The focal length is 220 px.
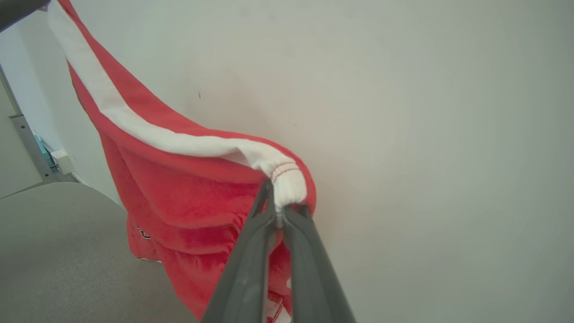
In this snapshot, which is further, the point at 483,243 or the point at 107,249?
the point at 107,249

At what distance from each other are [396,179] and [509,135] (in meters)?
0.101

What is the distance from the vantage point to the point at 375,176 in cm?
25.8

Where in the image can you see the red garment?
(189, 192)

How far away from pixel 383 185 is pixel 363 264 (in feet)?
0.408

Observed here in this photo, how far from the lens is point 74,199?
47.0 centimetres

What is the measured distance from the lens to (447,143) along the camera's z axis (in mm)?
208

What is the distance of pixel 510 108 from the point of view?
175mm

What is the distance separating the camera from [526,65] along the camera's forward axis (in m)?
0.161

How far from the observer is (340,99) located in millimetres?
252

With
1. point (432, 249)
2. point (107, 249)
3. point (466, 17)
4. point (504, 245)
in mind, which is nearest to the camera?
point (466, 17)

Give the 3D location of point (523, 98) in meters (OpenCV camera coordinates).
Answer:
(0.189, -0.063, 0.168)

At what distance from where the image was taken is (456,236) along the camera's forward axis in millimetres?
229

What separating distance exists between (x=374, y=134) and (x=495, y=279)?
7.75 inches

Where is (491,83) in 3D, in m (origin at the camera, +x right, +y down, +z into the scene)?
(0.169, -0.079, 0.176)

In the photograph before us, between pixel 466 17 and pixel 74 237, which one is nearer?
pixel 466 17

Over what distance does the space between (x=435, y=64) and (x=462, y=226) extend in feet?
0.530

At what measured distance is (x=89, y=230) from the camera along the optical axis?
393 mm
